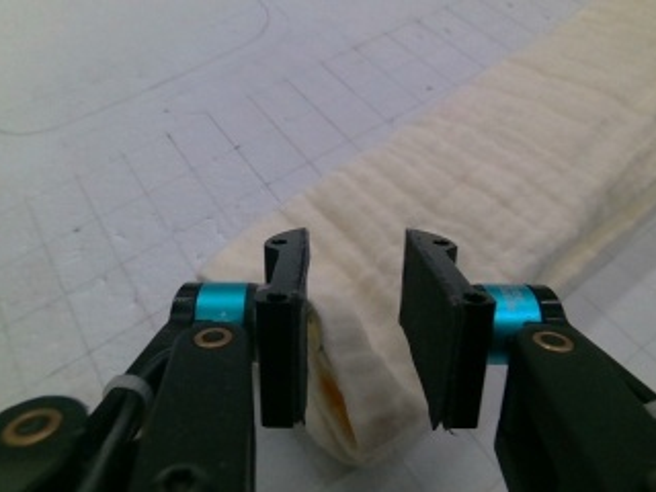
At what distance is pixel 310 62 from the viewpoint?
0.683 feet

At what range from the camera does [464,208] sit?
0.446 ft

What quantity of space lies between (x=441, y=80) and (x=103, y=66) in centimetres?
15.8

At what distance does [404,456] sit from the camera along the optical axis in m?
0.12

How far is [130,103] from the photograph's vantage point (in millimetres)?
193

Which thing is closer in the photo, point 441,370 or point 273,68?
point 441,370

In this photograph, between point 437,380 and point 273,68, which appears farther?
point 273,68

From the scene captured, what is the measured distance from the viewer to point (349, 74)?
0.668ft

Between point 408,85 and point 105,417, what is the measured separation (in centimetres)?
18.3

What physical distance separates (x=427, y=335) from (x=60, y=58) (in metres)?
0.22

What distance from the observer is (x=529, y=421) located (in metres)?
0.07

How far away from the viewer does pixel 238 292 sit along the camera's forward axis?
0.08 metres

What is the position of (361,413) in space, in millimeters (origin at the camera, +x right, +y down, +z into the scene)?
(7, 34, 90)

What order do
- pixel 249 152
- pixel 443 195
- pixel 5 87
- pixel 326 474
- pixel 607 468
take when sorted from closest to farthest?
pixel 607 468 < pixel 326 474 < pixel 443 195 < pixel 249 152 < pixel 5 87

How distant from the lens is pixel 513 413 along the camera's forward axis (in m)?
0.07

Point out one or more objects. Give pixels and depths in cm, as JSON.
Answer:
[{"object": "cloth", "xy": [515, 152], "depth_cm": 14.7}]

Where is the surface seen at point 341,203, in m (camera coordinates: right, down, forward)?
(0.004, -0.014, 0.152)

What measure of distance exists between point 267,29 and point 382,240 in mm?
148
